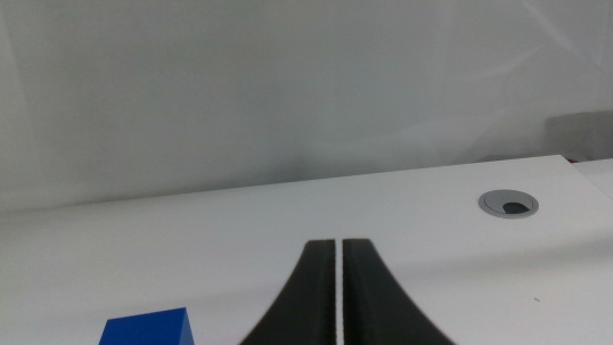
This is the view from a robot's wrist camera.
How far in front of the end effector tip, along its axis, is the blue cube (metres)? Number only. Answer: 0.163
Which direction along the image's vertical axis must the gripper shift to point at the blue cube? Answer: down
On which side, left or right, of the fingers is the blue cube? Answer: left
